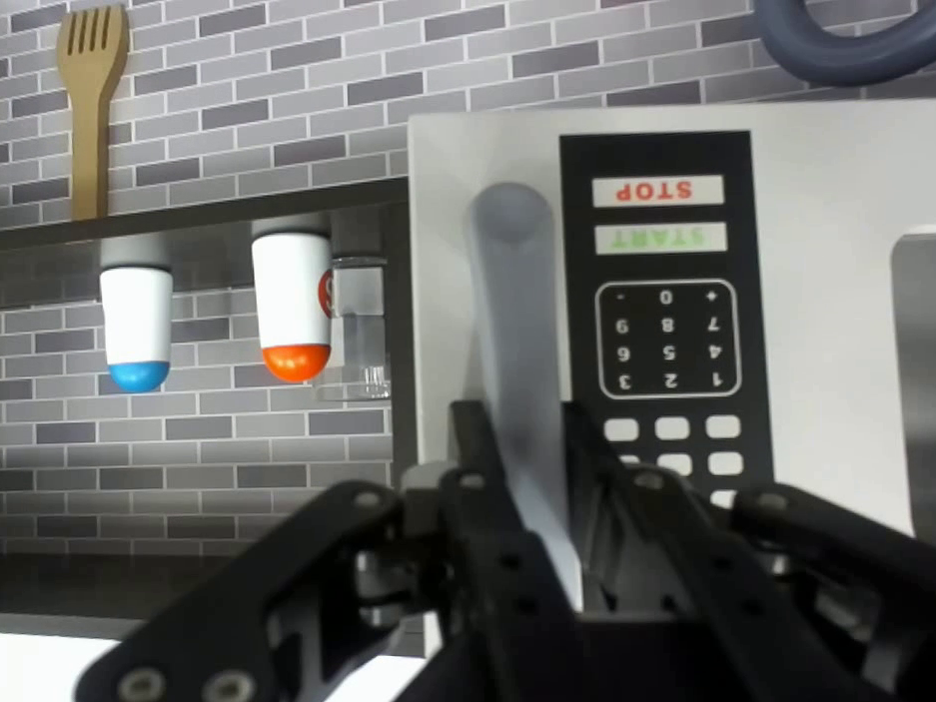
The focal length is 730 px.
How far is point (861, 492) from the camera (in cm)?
17.1
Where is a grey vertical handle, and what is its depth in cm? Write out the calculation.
Location: (507, 216)
Edges: (484, 399), (559, 394)
Apparent size = √((559 - 484)² + (399 - 394)²) = 75 px
Actual size ≈ 1.6 cm
Depth = focal length × actual size / apparent size = 730 × 1.6 / 75 = 15.6 cm
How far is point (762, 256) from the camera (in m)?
0.179
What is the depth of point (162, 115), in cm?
42.8
